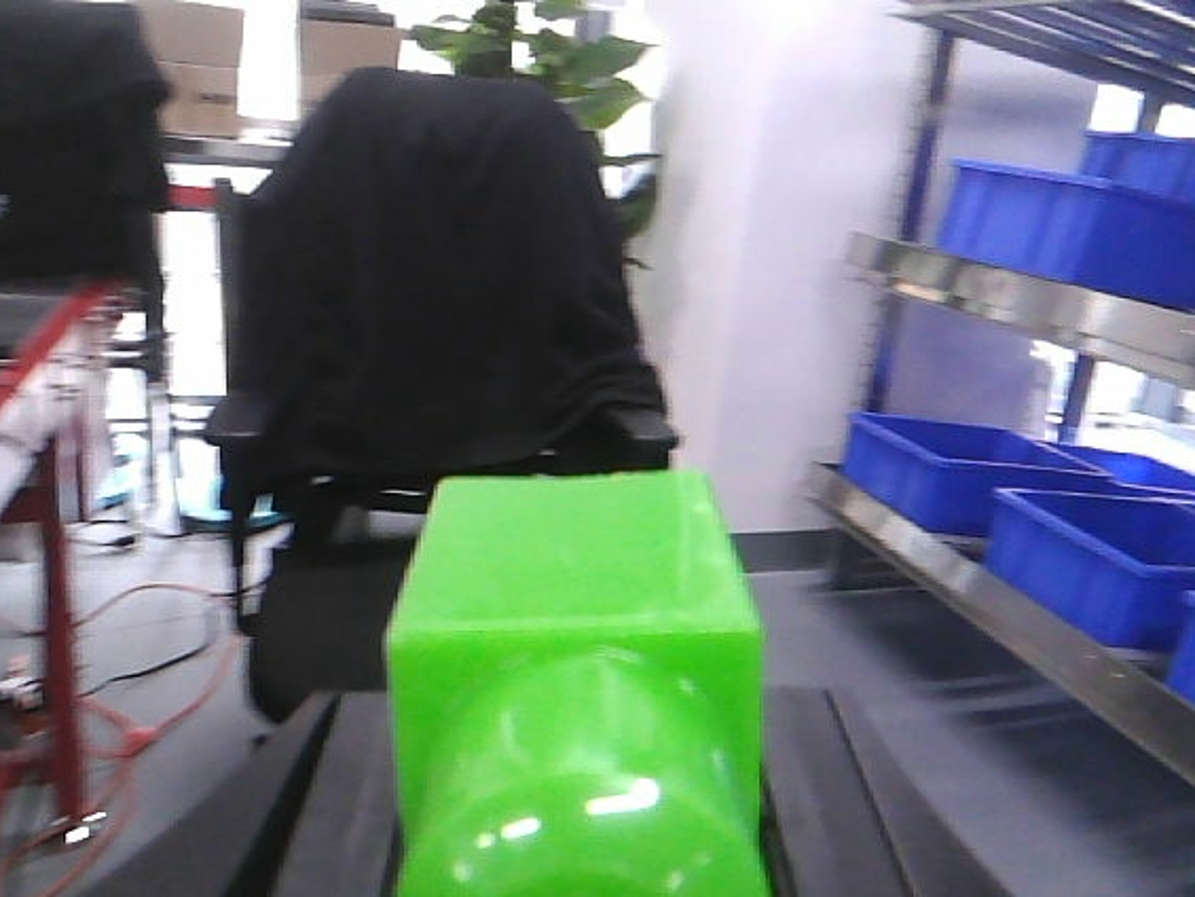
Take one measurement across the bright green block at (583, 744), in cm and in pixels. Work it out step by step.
Actual size ≈ 3.0 cm
Opposite edges: (396, 749), (762, 741)
Size in the image = √((762 − 396)² + (749 − 741)²) = 366 px
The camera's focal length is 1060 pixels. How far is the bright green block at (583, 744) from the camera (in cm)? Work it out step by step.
Depth = focal length × actual size ÷ size in the image = 1060 × 3.0 ÷ 366 = 8.7 cm
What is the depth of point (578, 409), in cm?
157.7
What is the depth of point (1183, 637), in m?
1.568
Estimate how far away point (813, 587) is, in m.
2.590
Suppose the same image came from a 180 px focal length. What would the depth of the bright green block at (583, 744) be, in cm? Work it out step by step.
Depth = focal length × actual size ÷ size in the image = 180 × 3.0 ÷ 366 = 1.5 cm
